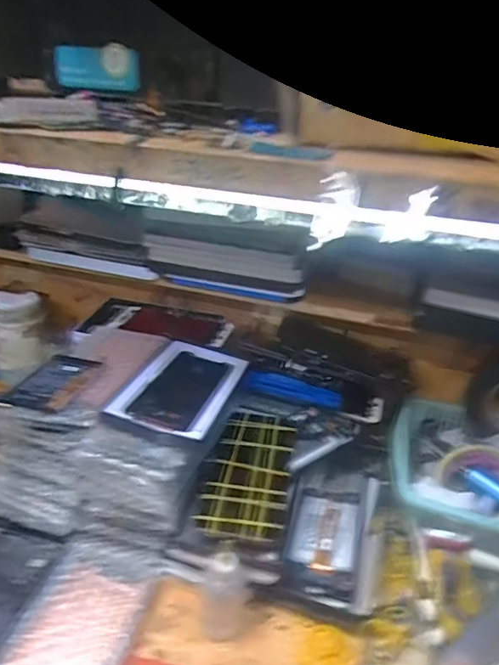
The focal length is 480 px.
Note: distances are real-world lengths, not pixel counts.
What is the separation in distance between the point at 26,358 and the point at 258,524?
1.455 ft

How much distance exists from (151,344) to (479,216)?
408mm

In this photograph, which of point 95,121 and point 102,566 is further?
point 102,566

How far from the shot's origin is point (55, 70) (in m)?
0.337

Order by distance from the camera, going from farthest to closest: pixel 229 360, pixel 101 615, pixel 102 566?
pixel 229 360 → pixel 102 566 → pixel 101 615

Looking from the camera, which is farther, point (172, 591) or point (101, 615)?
point (172, 591)

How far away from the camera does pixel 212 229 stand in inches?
20.62

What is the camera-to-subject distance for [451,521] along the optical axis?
485mm

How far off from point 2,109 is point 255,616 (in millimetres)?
432

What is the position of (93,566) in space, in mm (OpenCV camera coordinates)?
(-141, 212, 439)

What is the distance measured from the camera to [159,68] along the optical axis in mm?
322

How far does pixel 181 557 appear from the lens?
45.1cm

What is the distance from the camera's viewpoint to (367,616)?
1.391 feet

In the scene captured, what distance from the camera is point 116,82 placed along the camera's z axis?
12.91 inches

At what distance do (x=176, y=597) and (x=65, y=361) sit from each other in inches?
10.13

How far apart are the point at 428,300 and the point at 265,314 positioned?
0.229 metres

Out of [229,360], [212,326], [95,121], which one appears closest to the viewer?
[95,121]

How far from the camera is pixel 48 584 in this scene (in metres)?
0.417

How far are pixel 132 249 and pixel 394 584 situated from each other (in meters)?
0.449

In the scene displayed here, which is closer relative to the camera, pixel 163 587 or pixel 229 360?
pixel 163 587

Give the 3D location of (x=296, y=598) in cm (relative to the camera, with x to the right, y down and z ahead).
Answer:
(4.2, 23.8, 43.3)

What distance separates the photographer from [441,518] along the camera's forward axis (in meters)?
0.487

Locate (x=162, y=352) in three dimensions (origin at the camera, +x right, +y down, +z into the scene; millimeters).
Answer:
(-96, 23, 539)
